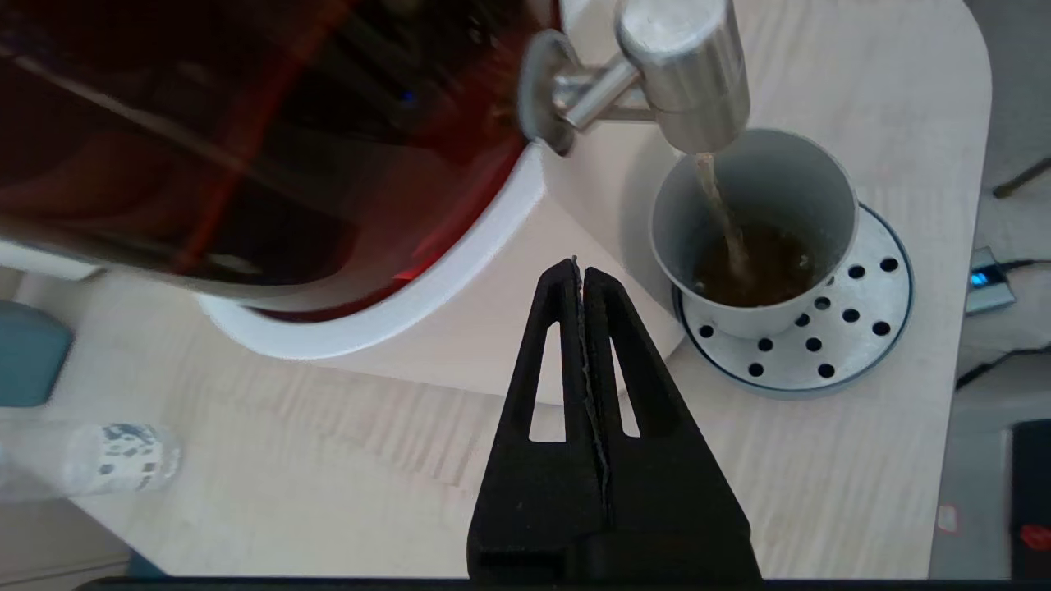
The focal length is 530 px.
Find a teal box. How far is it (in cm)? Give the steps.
Location: (29, 353)
Edges: (36, 309), (36, 405)
Size in the image = 405 - 309 = 96 px
Actual size: about 13.6 cm
Depth = focal length * actual size / size in the image = 530 * 13.6 / 96 = 75.1 cm
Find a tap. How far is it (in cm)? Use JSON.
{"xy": [682, 74], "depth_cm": 12.7}
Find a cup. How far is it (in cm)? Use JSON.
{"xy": [789, 176], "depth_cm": 22.7}
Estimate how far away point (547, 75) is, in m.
0.154
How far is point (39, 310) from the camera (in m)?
0.770
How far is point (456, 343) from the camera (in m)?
0.192
